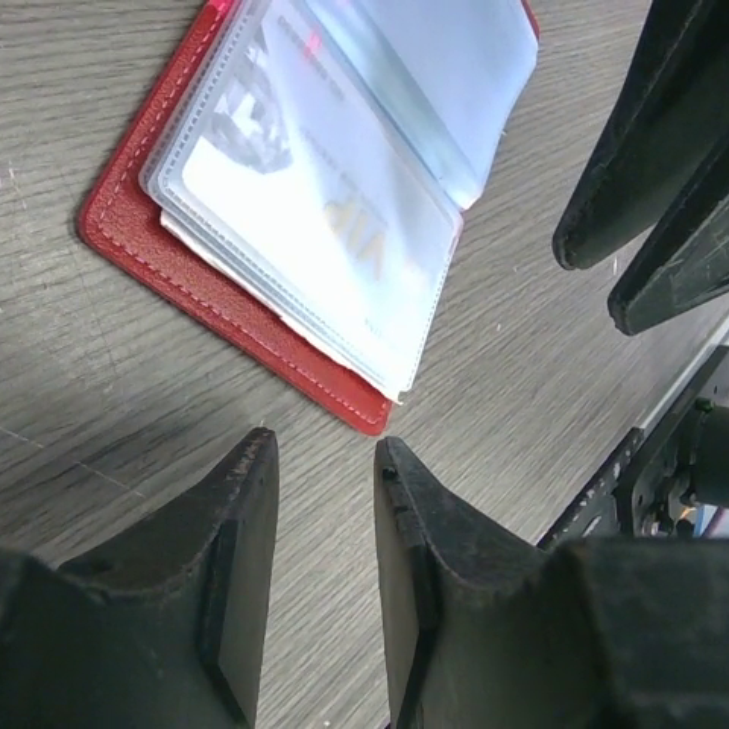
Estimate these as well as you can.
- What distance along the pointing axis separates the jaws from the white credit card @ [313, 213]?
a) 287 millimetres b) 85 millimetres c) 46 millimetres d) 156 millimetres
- c) 46 millimetres
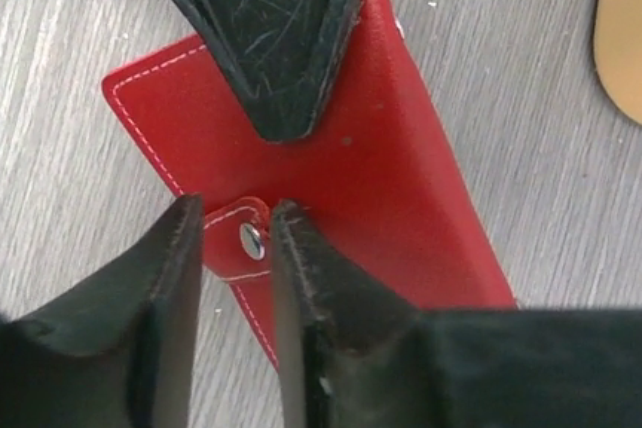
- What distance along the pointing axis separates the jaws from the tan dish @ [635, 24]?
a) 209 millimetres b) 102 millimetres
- b) 102 millimetres
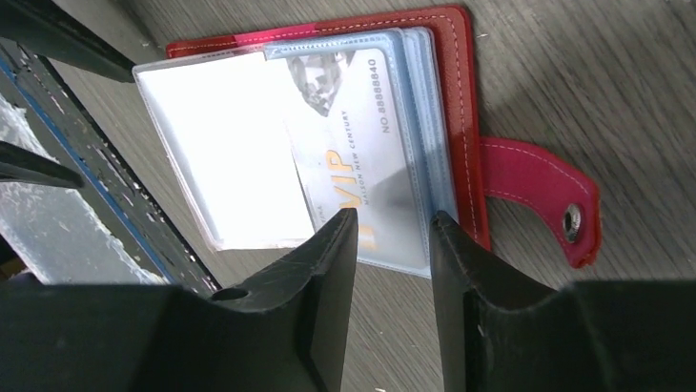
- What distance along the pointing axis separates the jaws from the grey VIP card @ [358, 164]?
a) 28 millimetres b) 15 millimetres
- b) 15 millimetres
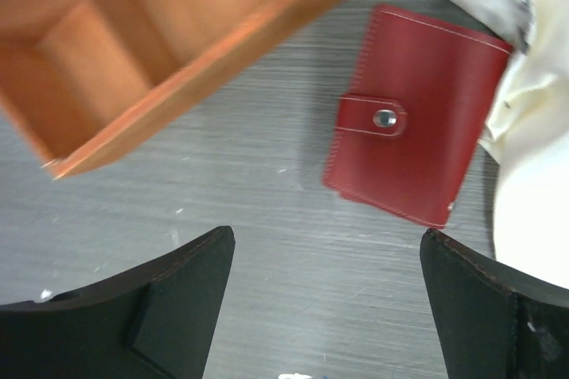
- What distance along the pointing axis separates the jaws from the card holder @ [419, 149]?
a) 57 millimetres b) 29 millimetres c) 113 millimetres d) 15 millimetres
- a) 57 millimetres
